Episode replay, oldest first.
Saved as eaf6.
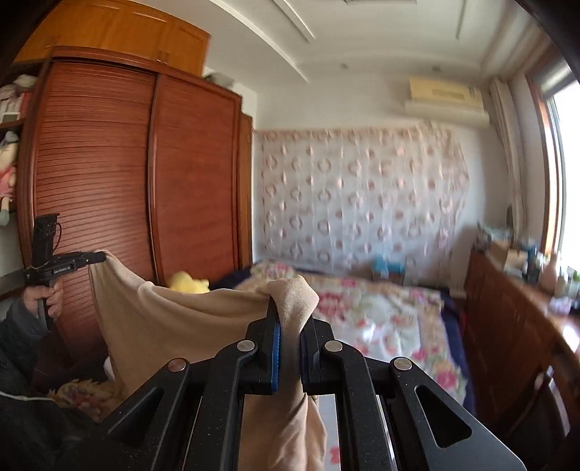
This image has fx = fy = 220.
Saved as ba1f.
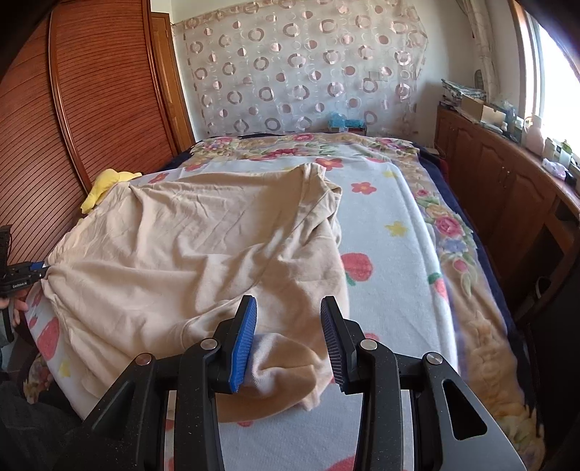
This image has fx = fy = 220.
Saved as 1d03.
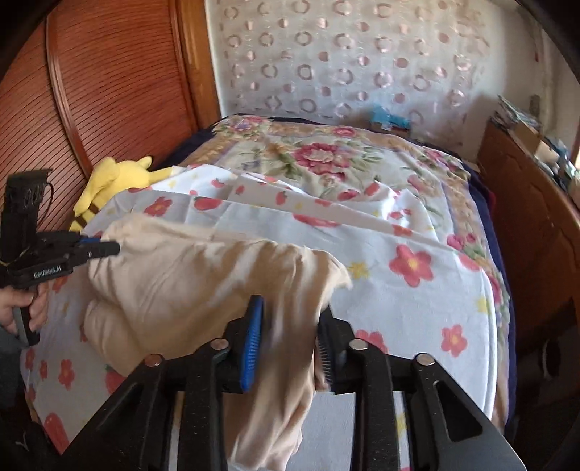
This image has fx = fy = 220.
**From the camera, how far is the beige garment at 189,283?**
5.5 in

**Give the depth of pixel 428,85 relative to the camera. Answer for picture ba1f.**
50.3 in

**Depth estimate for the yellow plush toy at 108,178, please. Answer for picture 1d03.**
18.3 in

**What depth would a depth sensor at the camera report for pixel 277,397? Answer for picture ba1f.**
4.1 in

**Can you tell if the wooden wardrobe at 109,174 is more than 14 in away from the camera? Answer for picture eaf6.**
yes

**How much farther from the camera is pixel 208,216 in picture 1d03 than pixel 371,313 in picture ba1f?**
5.0 in

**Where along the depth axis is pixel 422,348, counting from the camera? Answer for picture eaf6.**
31.4 in

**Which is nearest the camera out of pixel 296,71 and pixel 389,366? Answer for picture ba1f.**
pixel 389,366

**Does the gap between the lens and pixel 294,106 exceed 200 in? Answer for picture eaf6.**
no

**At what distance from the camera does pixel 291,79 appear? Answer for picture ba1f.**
61.8 in

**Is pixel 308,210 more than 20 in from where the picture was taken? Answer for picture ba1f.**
no

